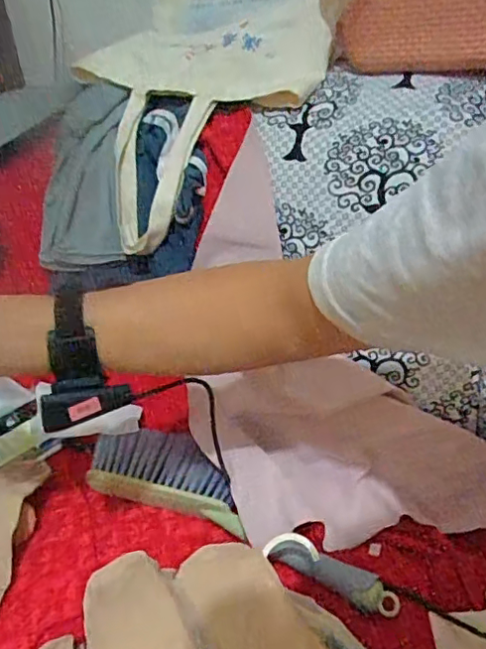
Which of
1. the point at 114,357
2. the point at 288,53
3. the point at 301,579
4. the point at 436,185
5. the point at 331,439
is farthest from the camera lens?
the point at 288,53

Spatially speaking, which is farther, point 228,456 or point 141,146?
point 141,146

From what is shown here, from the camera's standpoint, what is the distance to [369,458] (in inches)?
23.68

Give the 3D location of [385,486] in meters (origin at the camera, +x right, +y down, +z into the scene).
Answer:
(0.154, 0.175, 0.596)

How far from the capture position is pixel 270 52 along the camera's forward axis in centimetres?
68.7

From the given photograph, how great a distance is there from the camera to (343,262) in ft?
1.21

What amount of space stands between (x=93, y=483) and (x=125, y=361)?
0.937ft

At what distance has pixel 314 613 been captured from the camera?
45.3 cm

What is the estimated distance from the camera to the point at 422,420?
0.60 m

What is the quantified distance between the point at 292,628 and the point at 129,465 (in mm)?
301

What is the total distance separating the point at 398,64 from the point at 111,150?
1.235 feet

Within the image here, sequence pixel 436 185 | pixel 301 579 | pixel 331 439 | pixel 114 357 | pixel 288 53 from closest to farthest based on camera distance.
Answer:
pixel 436 185
pixel 114 357
pixel 301 579
pixel 331 439
pixel 288 53

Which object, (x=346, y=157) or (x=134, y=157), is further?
(x=134, y=157)

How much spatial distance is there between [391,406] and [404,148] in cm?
28.2

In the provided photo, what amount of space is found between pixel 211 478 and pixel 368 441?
18.0 centimetres

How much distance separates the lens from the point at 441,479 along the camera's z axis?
59.3 centimetres

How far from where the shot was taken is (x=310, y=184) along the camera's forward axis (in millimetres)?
635

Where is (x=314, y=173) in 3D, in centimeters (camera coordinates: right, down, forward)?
(8.4, -17.5, 63.2)

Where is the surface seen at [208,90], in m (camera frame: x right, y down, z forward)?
(-0.042, -0.294, 0.689)

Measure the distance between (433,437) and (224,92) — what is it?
48.1cm

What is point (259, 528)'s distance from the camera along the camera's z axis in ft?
1.91

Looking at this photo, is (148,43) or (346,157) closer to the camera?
(346,157)

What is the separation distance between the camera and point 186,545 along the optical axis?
2.012 feet
